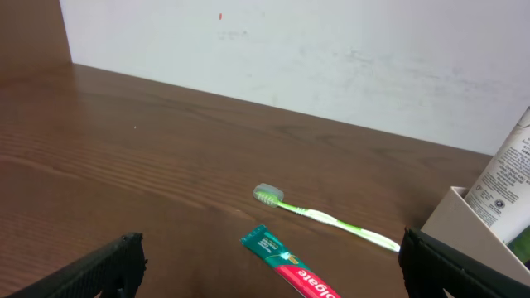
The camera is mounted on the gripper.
Suppose the toothpaste at (260, 241) leans over sideways onto the white tube at (498, 198). Which side of the toothpaste at (260, 241) should be propped, right or left, camera's view?

right

Suppose you list the objects from nearest to farthest relative to the camera. Is the white tube at (498, 198) listed earlier than the green toothbrush at (267, 194)?

yes

If the green toothbrush at (267, 194) and the white tube at (498, 198) were packed in a box in reverse order from how the photo shows them, which side would the white tube at (498, 198) be on, right or left?

left

